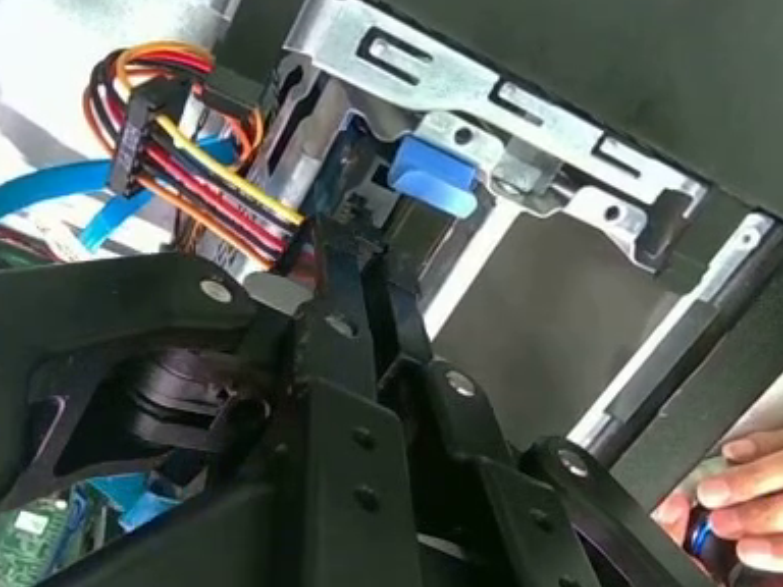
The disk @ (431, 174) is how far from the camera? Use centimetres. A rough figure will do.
15 centimetres.
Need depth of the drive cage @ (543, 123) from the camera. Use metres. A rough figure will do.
0.14 metres.
